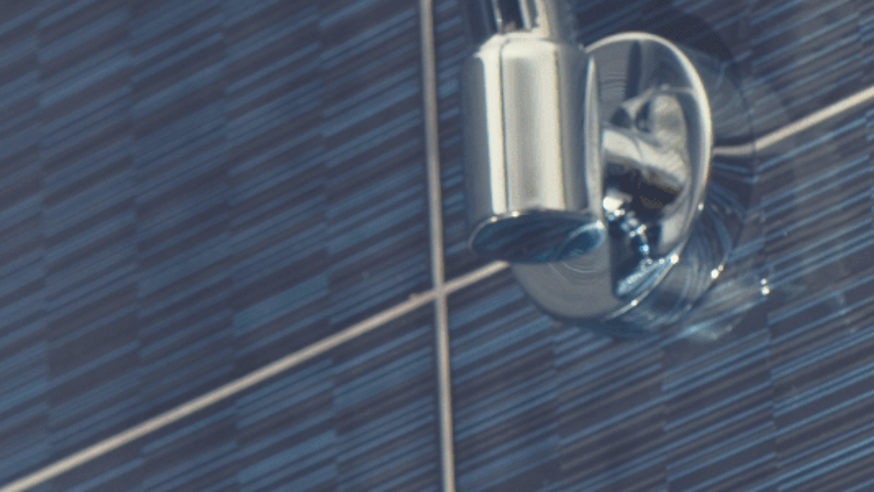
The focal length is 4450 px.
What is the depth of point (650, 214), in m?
0.954
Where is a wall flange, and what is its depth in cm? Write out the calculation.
Pixel: (655, 189)
Opposite edges: (619, 333), (689, 54)
Apparent size = sqrt((689 - 619)**2 + (333 - 54)**2) = 288 px
Actual size ~ 6.2 cm
Distance from the camera = focal length * actual size / apparent size = 4450 * 6.2 / 288 = 95.8 cm
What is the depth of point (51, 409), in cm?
109.2
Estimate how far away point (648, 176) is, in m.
0.954
